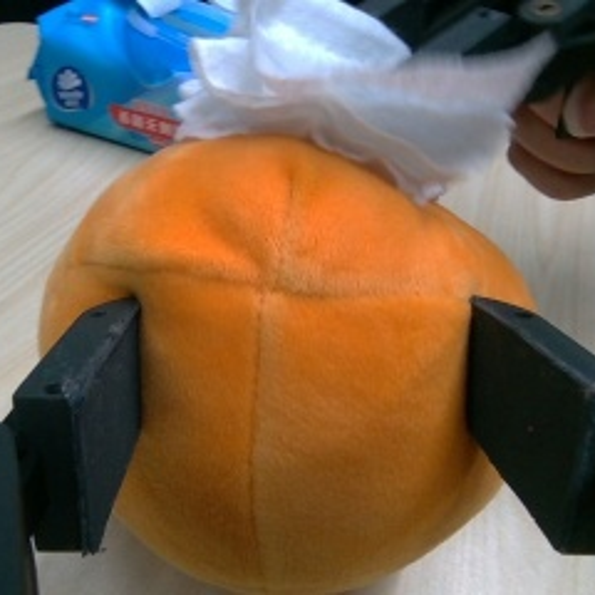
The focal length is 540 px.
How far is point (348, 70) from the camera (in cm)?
11.0
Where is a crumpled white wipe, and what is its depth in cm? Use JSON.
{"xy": [338, 85], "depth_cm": 10.8}
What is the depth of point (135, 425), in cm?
8.7
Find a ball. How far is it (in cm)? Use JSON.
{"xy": [288, 373], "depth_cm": 8.1}
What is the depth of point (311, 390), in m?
0.081
